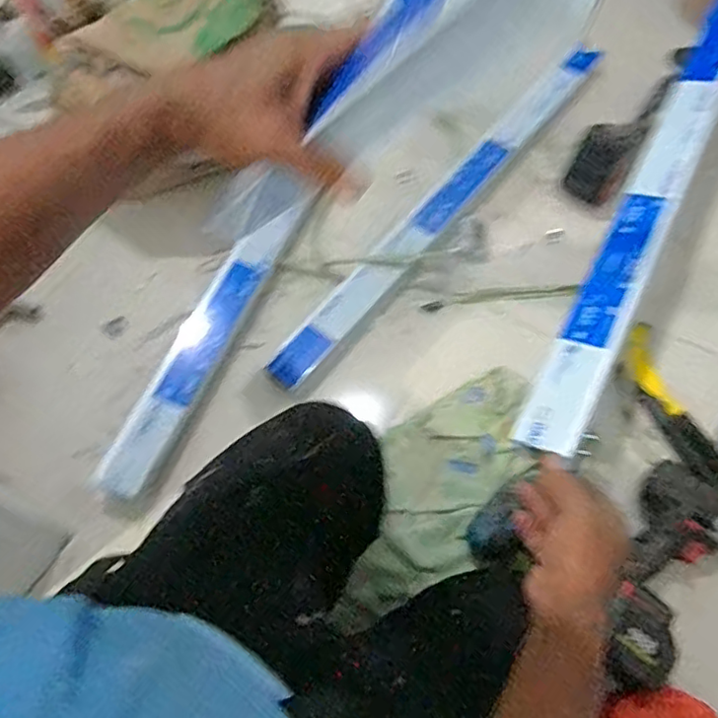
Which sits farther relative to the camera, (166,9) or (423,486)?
(166,9)

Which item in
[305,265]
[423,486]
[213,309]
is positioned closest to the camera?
[423,486]

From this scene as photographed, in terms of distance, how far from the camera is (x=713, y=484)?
0.708 metres

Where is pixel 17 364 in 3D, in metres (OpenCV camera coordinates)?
(-0.517, 0.008, 0.915)

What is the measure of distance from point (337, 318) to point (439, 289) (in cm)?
16.7

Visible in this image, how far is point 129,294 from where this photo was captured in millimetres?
968

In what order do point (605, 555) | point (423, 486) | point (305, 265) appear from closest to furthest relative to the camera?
point (605, 555), point (423, 486), point (305, 265)

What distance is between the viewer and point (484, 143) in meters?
1.029

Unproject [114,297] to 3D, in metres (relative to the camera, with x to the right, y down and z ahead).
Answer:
(-0.391, -0.099, 0.963)

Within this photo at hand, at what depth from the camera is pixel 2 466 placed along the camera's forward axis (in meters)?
0.839

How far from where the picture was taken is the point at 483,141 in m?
1.031

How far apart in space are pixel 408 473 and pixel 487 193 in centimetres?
49.7

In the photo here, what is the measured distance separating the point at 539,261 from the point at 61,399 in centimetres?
76.1

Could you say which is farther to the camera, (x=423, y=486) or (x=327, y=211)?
(x=327, y=211)

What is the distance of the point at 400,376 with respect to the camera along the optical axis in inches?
34.34

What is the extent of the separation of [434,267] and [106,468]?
547mm

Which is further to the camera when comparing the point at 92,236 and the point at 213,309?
the point at 92,236

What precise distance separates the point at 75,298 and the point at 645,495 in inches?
34.78

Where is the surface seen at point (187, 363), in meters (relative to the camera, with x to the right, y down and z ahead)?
(-0.241, 0.006, 0.848)

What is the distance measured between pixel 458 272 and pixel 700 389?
0.380 metres

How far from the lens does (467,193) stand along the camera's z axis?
3.227 feet

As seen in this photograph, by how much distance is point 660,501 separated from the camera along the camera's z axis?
28.62 inches

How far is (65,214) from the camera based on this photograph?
378 millimetres
